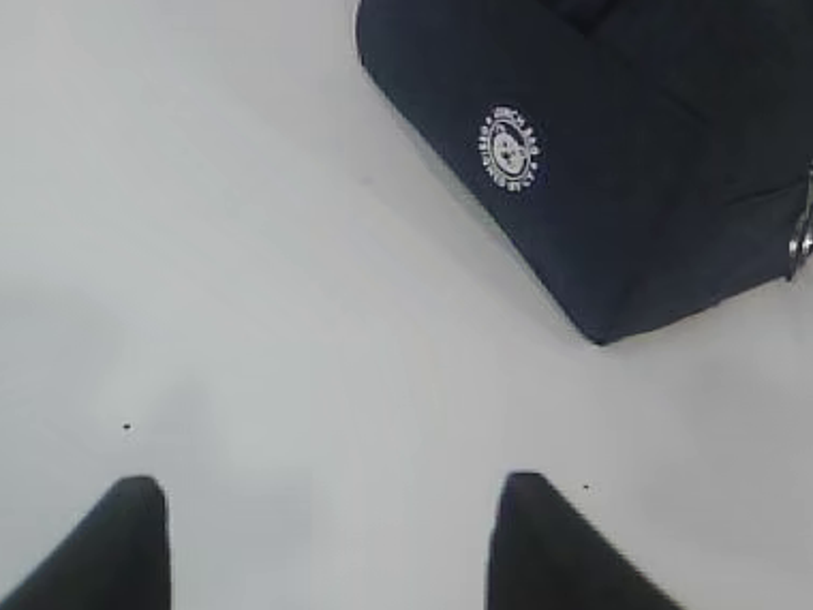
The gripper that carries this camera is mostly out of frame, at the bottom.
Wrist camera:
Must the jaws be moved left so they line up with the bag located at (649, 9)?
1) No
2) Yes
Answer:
1)
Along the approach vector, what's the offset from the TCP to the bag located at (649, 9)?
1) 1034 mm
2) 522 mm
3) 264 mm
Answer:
3)
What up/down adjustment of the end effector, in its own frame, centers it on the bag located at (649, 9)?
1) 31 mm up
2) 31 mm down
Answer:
1)
